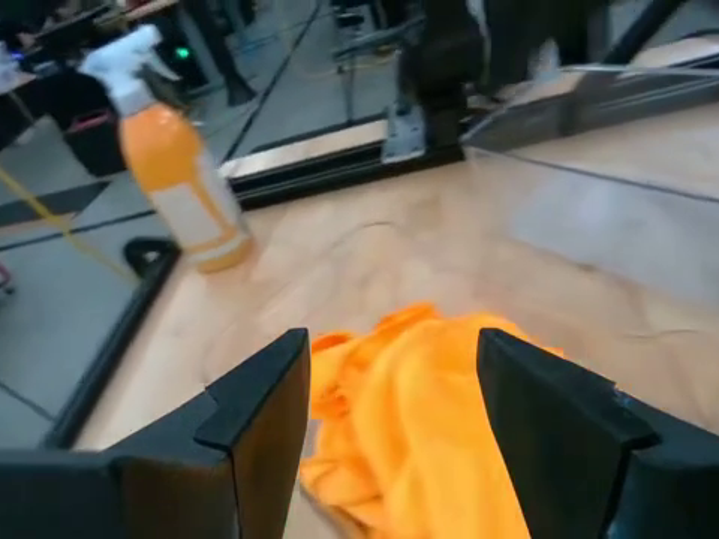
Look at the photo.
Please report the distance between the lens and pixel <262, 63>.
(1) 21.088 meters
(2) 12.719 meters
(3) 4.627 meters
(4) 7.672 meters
(3) 4.627 meters
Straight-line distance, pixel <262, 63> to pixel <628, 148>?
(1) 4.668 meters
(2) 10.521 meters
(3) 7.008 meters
(1) 4.668 meters
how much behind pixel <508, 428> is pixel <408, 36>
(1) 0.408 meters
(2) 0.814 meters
(1) 0.408 meters
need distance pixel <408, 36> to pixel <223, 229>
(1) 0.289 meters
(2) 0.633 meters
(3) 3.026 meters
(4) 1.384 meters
(1) 0.289 meters
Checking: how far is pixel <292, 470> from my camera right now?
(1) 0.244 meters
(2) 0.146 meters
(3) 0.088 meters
(3) 0.088 meters
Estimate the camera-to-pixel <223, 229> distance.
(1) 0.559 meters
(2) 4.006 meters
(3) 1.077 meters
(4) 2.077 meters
(1) 0.559 meters
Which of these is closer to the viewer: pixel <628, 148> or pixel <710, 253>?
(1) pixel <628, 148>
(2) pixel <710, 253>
(2) pixel <710, 253>
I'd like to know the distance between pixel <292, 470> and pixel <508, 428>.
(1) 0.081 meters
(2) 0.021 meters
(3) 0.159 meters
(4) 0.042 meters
(4) 0.042 meters
